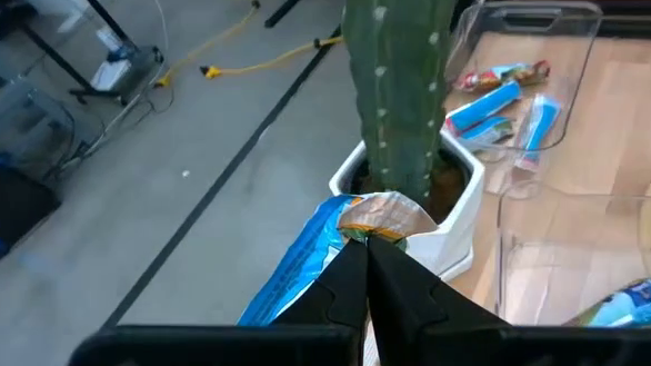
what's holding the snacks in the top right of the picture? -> a clear plastic bin
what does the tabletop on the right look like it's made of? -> light wood
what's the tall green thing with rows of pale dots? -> a cactus
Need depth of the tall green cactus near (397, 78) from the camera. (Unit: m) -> 0.23 m
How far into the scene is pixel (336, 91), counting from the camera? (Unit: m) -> 2.11 m
